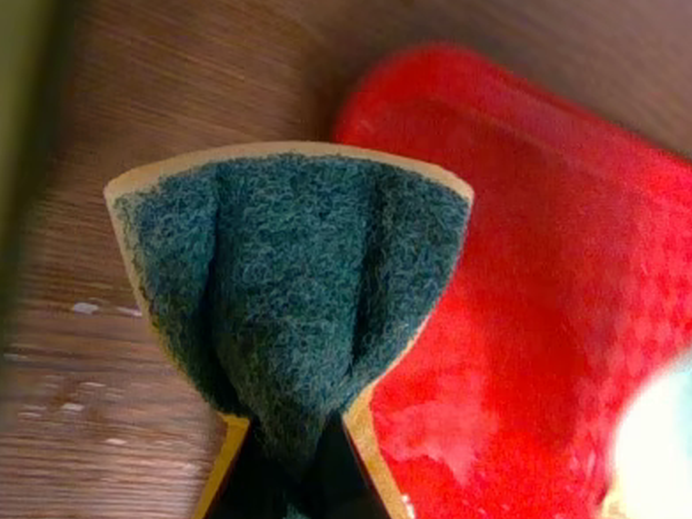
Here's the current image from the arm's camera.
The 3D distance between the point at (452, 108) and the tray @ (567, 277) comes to 0.10 meters.
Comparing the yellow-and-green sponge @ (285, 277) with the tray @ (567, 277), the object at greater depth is the tray.
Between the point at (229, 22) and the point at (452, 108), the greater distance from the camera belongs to the point at (452, 108).
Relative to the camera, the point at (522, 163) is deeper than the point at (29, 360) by 0.09 meters.
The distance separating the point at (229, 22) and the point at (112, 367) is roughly 0.12 meters.
